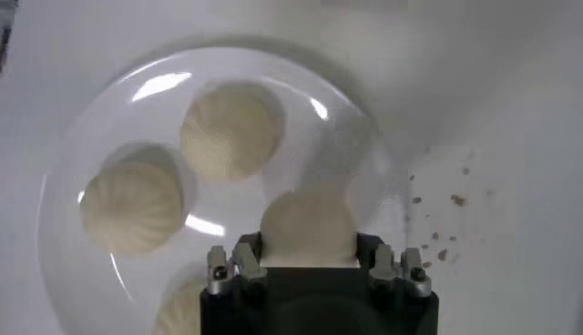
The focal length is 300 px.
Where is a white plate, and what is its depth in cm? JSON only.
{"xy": [107, 291], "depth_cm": 29.7}
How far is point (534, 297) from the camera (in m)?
0.33
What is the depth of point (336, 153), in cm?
29.4
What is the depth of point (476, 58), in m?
0.31
